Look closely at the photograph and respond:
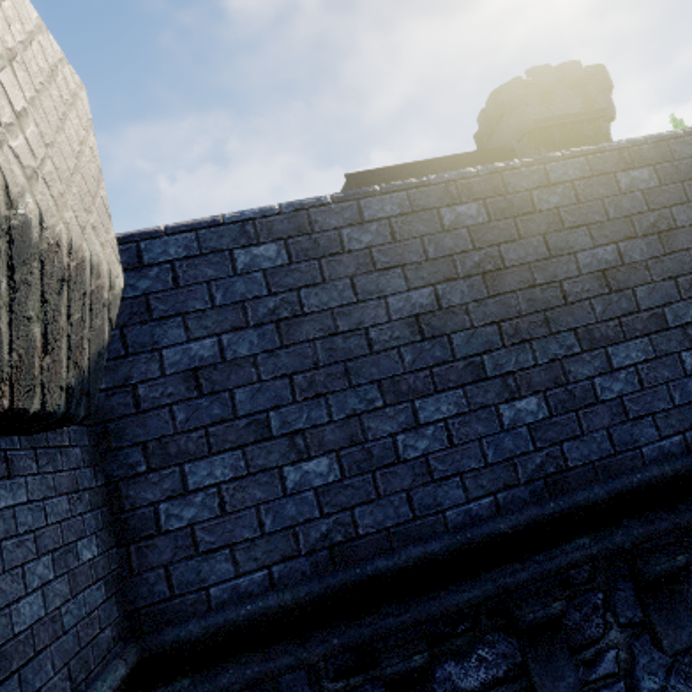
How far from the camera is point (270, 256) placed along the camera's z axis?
156 inches

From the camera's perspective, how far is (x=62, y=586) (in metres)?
2.89

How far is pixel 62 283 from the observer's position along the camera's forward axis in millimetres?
2373

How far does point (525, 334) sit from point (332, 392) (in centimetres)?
144

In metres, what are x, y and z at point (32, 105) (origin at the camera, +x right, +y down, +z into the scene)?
(-1.20, -0.94, 2.29)

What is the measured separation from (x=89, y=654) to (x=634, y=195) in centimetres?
459

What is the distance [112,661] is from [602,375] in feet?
11.4

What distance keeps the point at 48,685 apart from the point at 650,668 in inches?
156

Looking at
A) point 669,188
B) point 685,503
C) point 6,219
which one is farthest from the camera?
point 669,188

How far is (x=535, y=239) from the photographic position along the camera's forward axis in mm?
4098

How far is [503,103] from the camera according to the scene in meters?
35.4

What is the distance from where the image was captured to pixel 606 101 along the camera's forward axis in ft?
116

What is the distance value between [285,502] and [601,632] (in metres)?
2.60

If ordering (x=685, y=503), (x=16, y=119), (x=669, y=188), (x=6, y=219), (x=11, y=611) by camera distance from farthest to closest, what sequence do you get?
(x=669, y=188) > (x=685, y=503) > (x=11, y=611) > (x=16, y=119) > (x=6, y=219)

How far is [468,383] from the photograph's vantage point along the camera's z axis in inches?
154

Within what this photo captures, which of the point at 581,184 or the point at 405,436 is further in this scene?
the point at 581,184

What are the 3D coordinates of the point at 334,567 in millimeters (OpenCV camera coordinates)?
(-48, 1377, 3684)

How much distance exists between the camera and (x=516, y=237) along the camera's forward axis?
13.4 ft

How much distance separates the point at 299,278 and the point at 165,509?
168 centimetres

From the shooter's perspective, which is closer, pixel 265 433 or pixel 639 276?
pixel 265 433

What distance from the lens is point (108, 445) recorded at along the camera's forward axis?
12.2 ft

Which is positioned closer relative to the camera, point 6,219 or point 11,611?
point 6,219

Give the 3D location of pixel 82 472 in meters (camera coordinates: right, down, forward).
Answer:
(-1.44, 0.69, 3.40)
